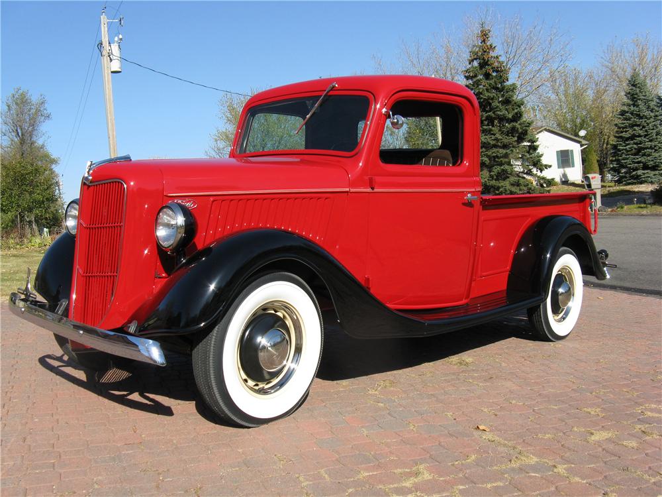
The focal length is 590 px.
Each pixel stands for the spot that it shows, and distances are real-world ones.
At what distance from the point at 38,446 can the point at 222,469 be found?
107cm

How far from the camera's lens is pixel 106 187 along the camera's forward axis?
3.40 meters

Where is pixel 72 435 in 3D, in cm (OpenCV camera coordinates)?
(-142, 103, 323)

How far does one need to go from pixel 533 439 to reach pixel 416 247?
5.13 ft

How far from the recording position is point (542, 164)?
23.9 meters

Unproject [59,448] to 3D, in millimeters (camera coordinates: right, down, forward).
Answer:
(-1408, 1037, 3047)

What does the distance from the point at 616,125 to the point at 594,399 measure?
105 ft

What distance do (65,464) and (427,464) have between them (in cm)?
176

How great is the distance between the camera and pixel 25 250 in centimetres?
1584

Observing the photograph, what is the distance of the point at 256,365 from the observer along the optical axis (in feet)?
10.6

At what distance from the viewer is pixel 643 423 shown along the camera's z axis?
135 inches

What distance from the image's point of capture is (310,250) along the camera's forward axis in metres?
3.33

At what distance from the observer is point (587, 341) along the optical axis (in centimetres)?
534

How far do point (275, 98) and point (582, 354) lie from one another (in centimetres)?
330

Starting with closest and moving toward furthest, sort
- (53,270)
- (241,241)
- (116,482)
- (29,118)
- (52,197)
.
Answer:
(116,482) → (241,241) → (53,270) → (52,197) → (29,118)

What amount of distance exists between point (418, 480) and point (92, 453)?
1.63 meters

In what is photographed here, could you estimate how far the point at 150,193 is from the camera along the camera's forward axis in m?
3.23

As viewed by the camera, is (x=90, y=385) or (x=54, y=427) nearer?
(x=54, y=427)

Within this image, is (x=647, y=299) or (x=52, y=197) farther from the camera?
(x=52, y=197)

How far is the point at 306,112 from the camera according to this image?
438 centimetres

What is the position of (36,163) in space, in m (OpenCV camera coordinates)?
(-9.76, -2.82, 19.45)

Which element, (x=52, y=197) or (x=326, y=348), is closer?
(x=326, y=348)

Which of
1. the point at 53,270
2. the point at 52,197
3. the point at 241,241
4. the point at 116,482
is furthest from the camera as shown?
the point at 52,197
